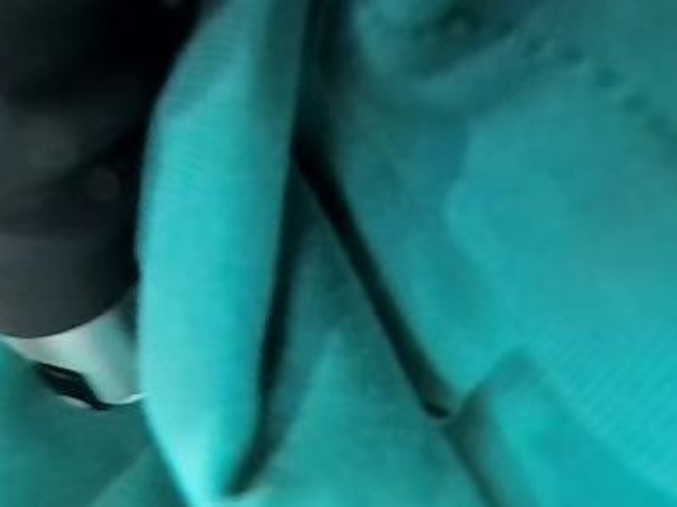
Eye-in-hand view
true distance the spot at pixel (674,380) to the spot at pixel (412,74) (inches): 2
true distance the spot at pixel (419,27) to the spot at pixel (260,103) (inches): 1
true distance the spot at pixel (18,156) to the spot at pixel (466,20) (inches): 2
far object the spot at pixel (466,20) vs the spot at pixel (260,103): spot at pixel (466,20)
